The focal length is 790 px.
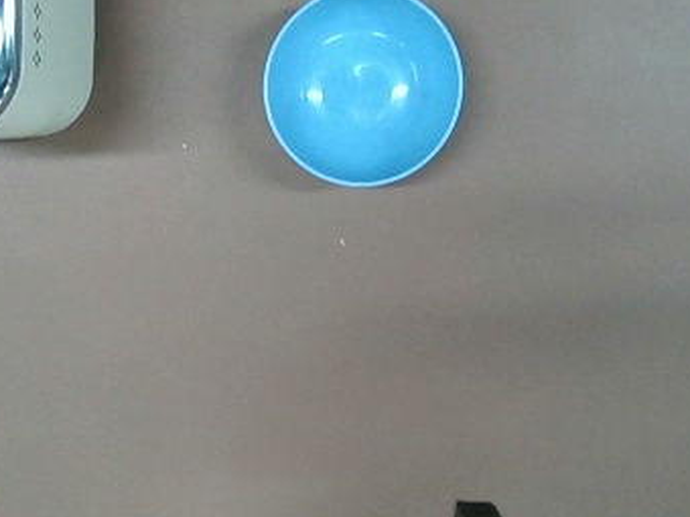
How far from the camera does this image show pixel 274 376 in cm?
62.6

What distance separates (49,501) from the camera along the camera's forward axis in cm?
63.5

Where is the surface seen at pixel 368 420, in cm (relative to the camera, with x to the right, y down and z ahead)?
(1.8, 13.0, 63.6)

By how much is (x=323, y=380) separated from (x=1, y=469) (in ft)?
0.914

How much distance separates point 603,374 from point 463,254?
14.7 cm

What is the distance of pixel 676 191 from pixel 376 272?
0.233m

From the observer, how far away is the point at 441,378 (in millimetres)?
632

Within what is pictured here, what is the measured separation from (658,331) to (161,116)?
0.418 m

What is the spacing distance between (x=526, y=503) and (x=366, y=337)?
0.627 ft

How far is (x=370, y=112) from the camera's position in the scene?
57.6cm

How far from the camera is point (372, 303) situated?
62.0cm

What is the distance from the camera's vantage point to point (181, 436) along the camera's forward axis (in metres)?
0.631

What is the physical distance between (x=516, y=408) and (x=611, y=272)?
0.129 metres

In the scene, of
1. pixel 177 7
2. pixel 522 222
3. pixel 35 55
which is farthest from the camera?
pixel 522 222

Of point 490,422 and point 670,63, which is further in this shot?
point 490,422

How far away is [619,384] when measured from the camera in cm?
64.0

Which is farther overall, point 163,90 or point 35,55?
point 163,90

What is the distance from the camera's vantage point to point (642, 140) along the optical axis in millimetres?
608

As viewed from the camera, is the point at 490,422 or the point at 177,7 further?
the point at 490,422

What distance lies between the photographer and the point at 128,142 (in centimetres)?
58.9

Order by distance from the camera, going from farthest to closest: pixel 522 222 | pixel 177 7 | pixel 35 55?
pixel 522 222
pixel 177 7
pixel 35 55

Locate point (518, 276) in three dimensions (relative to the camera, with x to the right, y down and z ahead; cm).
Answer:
(13.2, 1.4, 62.2)

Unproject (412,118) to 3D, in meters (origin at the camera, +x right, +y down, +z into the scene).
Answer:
(0.048, -0.101, 0.572)
